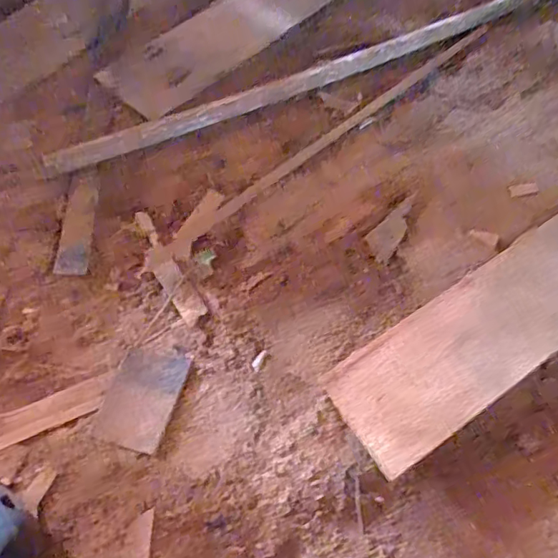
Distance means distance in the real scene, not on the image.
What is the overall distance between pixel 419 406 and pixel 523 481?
0.135 meters

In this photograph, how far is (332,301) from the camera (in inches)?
22.30

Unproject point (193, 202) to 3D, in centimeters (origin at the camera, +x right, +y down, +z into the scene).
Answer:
(-10.7, -9.6, 63.2)

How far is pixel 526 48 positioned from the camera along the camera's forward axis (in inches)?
31.18

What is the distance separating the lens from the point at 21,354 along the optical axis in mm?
555

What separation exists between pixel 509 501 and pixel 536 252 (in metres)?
0.272

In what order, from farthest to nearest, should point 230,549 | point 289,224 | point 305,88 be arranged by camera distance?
point 305,88 → point 289,224 → point 230,549

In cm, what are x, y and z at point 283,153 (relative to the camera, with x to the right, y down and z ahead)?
(0.6, -16.1, 64.7)

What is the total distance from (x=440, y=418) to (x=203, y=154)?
1.383 feet

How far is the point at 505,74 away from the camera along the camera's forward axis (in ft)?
2.481

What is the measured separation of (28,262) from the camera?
59.5 cm

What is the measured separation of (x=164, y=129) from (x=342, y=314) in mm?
326

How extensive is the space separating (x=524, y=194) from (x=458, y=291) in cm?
17.8

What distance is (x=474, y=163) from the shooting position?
66.6 centimetres

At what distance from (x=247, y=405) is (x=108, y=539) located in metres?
0.172

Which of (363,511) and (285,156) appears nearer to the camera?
(363,511)

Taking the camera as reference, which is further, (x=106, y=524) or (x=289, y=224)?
(x=289, y=224)

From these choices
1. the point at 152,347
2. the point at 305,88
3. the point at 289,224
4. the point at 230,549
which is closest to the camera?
the point at 230,549

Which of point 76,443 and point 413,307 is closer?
point 76,443

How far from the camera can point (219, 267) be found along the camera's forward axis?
58.9 centimetres

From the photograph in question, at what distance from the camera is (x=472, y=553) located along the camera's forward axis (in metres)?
0.481

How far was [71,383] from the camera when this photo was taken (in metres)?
0.536

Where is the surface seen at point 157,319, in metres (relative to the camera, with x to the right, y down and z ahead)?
(-0.135, 0.045, 0.562)
